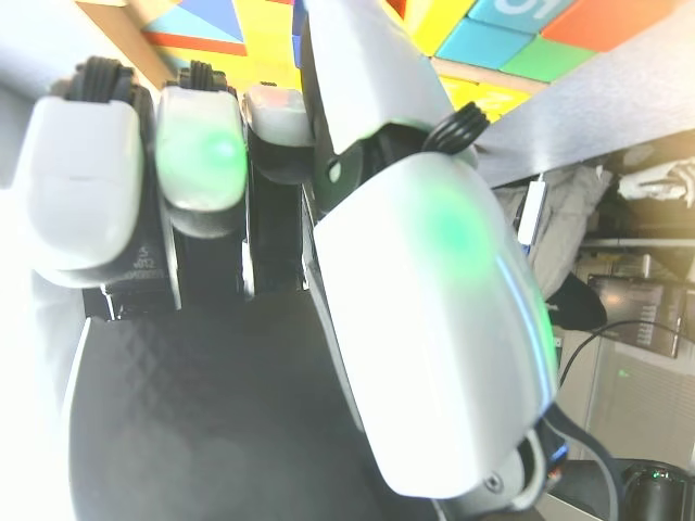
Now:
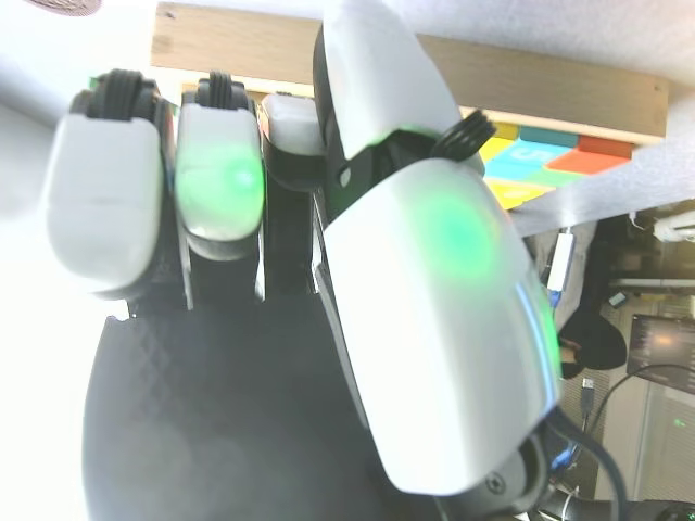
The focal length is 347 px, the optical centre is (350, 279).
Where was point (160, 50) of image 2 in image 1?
out of view
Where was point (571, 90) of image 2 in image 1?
out of view
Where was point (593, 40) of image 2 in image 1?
out of view
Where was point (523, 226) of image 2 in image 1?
[494, 172]
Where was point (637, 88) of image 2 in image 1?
out of view
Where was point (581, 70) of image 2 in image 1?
out of view
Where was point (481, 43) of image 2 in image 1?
out of view
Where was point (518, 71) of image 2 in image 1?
out of view
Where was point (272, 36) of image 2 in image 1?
out of view
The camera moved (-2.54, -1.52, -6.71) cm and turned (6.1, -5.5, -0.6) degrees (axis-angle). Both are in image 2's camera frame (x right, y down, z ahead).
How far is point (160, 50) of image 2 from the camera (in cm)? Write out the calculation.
In image 1: out of view, so can't triangulate
Depth by eye: about 15.1 cm
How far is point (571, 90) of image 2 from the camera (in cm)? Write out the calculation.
In image 1: out of view, so can't triangulate
Depth by eye: about 15.8 cm
